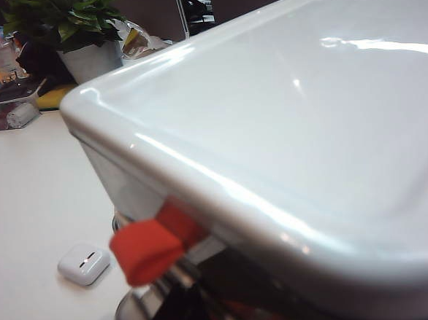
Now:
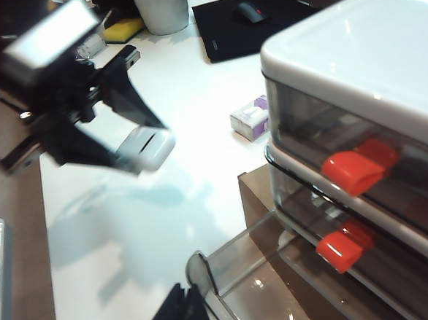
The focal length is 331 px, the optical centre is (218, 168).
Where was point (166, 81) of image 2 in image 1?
hidden
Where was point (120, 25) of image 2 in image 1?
[54, 92]
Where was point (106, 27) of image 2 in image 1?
[40, 95]
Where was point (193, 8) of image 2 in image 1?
hidden
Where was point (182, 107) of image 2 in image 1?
hidden
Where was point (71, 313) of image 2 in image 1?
out of view
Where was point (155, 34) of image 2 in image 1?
hidden
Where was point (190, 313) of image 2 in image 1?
on the gripper
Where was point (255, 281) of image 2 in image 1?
out of view
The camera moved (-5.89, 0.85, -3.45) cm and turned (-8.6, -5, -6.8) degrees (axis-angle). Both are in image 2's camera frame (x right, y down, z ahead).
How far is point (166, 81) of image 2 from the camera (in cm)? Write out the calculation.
In image 1: hidden, so can't triangulate
Depth ≈ 70.9 cm
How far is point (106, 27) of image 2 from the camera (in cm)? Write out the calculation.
In image 1: (40, 95)
Lens distortion: small
Without the rotation = (40, 95) rotated by (8.6, 5, 6.8) degrees = (81, 26)
Disparity in x = 81 − 106 = -25 px
Pixels from centre = 81 − 218 = -137 px
Depth = (focal length × move right − pixels from centre × move ahead) / disparity = (331 × (-5.89) − (-137) × (-3.45)) / (-25) = (-1949.59 − 472.65) / (-25) = -2422.24 / (-25) = 96.9 cm
